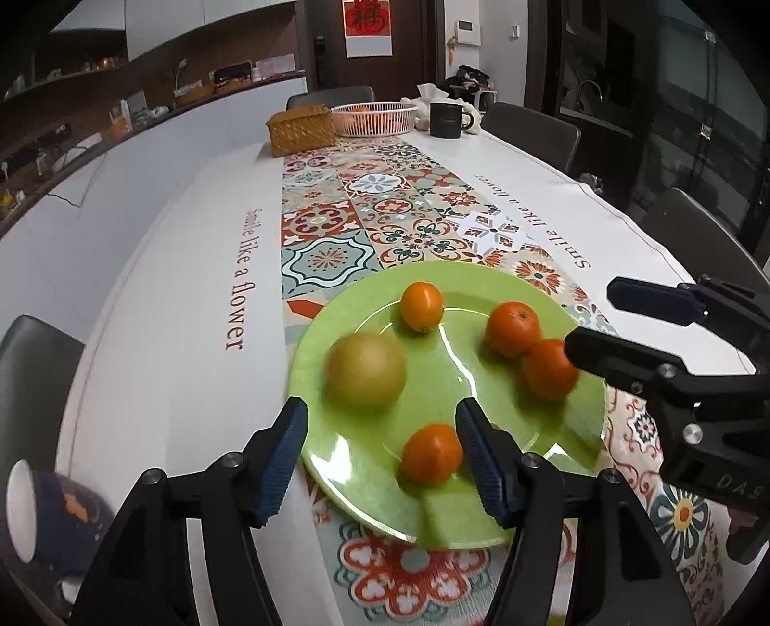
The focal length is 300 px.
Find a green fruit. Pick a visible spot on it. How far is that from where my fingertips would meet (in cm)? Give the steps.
Where the fingertips would meet: at (381, 404), depth ≈ 13.1 cm
Green fruit: at (365, 364), depth ≈ 16.1 cm
Forward = object depth − fingertip depth = 16.1 − 13.1 = 3.0 cm
Right of the fingertips ≈ -0.9 cm
Down from the fingertips ≈ -1.5 cm
Total distance = √(forward² + right² + down²) = √(3.0² + (-0.9)² + (-1.5)²) = 3.5 cm
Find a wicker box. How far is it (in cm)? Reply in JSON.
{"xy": [301, 129], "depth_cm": 56.2}
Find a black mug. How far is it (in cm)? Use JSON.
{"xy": [447, 124], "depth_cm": 61.2}
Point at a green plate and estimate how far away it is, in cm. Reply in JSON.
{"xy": [351, 453], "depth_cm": 15.5}
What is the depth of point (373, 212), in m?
0.358
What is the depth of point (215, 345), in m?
0.230
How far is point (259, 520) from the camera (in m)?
0.055
